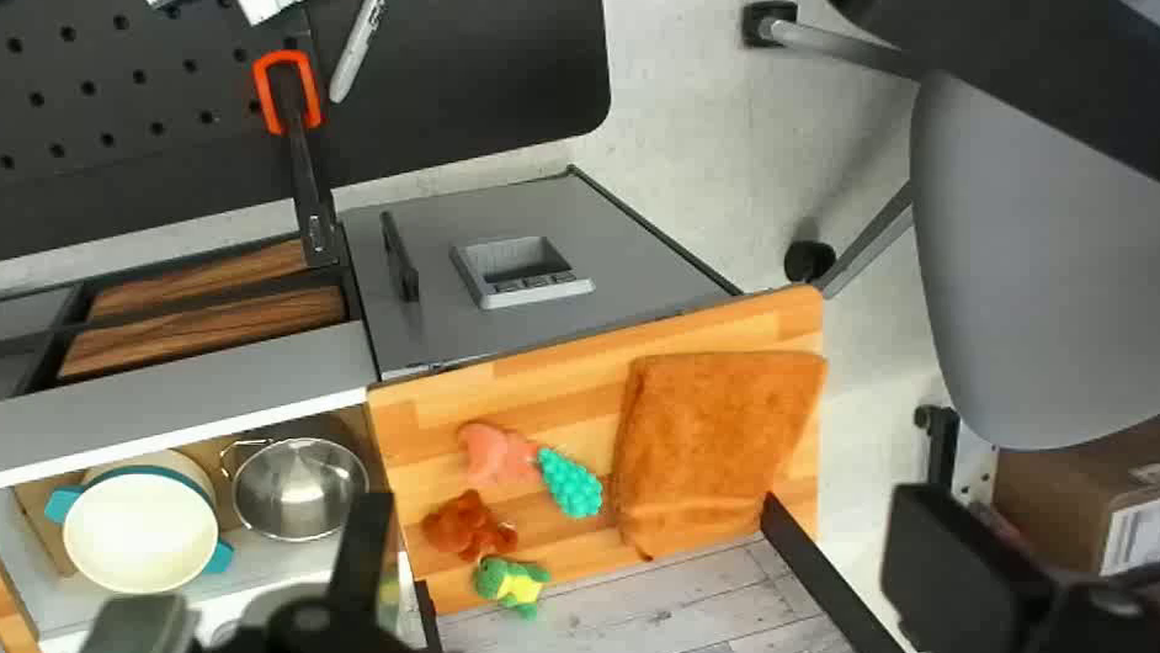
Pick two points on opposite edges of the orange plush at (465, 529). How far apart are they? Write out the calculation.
Actual span ~ 5.8 cm
Opposite edges: (442, 506), (489, 553)
Apparent span = sqrt((489 - 442)**2 + (553 - 506)**2) = 66 px
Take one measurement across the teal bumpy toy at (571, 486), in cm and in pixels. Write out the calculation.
Actual span ~ 7.1 cm
Opposite edges: (538, 453), (596, 512)
Apparent span = sqrt((596 - 538)**2 + (512 - 453)**2) = 83 px
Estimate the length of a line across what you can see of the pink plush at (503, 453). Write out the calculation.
Actual span ~ 5.8 cm
Opposite edges: (467, 453), (536, 453)
Apparent span = 536 - 467 = 69 px
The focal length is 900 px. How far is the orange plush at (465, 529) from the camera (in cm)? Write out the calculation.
Distance from the camera = focal length * actual span / apparent span = 900 * 5.8 / 66 = 79.1 cm
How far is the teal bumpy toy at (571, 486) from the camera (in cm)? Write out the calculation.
Distance from the camera = focal length * actual span / apparent span = 900 * 7.1 / 83 = 77.0 cm
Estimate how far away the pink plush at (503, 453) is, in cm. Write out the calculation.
Distance from the camera = focal length * actual span / apparent span = 900 * 5.8 / 69 = 75.7 cm
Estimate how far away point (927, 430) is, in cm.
158.2
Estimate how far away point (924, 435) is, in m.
1.59
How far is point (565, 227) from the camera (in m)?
1.02
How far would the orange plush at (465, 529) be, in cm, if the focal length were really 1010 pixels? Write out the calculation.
Distance from the camera = focal length * actual span / apparent span = 1010 * 5.8 / 66 = 88.8 cm
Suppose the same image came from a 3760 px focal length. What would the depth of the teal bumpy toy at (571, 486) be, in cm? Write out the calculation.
Distance from the camera = focal length * actual span / apparent span = 3760 * 7.1 / 83 = 321.6 cm
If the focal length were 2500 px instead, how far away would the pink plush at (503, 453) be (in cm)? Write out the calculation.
Distance from the camera = focal length * actual span / apparent span = 2500 * 5.8 / 69 = 210.1 cm
